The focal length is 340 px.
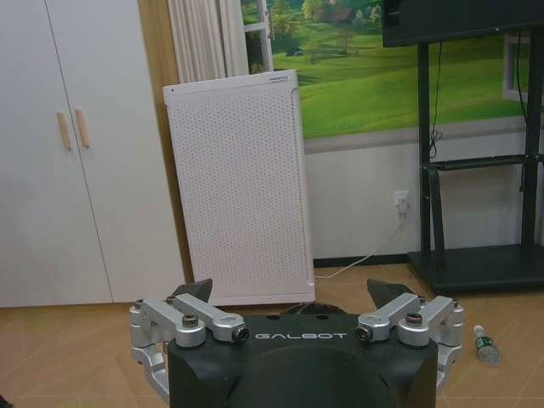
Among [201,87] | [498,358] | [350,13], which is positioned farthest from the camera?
[350,13]

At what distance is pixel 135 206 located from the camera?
1545 mm

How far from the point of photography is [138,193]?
1527mm

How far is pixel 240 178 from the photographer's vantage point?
1430 mm

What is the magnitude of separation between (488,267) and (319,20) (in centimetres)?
150.1

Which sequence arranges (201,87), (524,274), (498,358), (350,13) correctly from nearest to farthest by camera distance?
(498,358)
(201,87)
(524,274)
(350,13)

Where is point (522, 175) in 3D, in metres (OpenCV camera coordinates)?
(1.276, -0.170, 1.707)

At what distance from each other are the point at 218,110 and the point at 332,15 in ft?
2.851

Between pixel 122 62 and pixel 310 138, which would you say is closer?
pixel 122 62

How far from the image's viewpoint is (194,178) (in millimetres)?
1456

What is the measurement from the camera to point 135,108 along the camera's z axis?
144.1cm

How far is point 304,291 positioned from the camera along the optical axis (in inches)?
59.58

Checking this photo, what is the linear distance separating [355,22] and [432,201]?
99.4cm

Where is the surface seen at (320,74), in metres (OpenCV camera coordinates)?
(0.250, -0.720, 1.792)

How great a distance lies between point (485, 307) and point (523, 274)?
252 mm

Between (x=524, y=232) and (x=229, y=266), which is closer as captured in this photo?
(x=229, y=266)

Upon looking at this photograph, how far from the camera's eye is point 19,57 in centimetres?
144.9

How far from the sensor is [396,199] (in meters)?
1.885

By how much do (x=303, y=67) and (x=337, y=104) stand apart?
0.270 meters

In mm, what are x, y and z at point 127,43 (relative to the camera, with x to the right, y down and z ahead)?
(-611, -688, 1385)

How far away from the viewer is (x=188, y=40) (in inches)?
66.21

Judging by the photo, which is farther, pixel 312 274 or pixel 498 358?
pixel 312 274

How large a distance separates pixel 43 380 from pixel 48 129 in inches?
41.51
